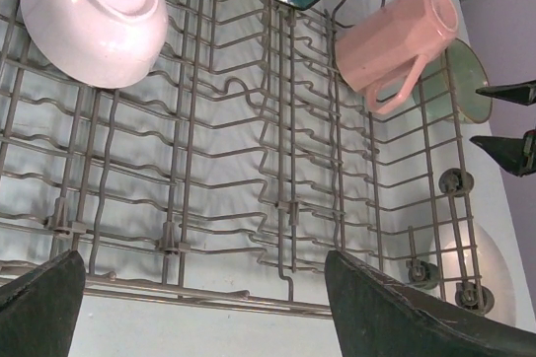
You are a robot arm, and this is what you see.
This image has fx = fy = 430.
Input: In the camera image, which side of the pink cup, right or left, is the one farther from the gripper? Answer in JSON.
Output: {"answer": "right"}
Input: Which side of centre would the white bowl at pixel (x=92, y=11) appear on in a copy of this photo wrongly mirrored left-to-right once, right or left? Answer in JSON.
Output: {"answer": "right"}
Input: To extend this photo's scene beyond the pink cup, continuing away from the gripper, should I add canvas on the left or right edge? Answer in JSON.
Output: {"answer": "right"}
